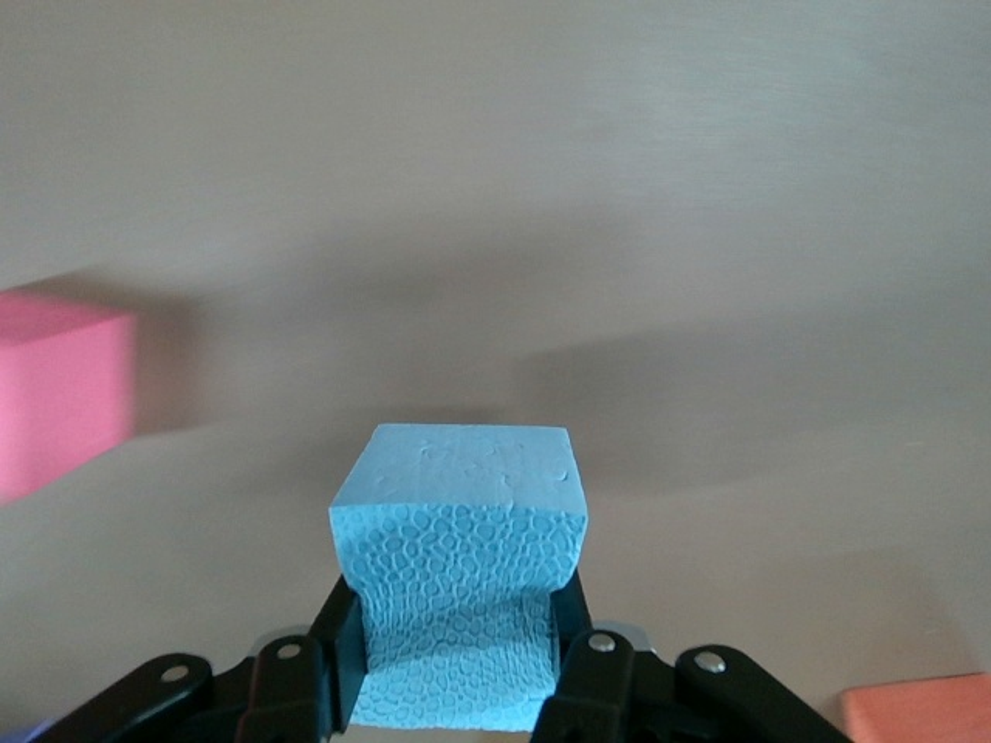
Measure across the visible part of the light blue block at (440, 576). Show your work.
Actual size ≈ 5.2 cm
Edges: (344, 575), (567, 579)
Size in the image = √((567 − 344)² + (579 − 575)²) = 223 px
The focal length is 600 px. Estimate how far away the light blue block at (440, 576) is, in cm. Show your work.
Distance from the camera = focal length × actual size / size in the image = 600 × 5.2 / 223 = 14.0 cm
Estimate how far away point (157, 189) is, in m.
0.24
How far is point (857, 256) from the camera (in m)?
0.23
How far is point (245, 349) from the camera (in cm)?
25.7
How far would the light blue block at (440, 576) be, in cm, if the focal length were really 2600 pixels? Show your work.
Distance from the camera = focal length × actual size / size in the image = 2600 × 5.2 / 223 = 60.6 cm
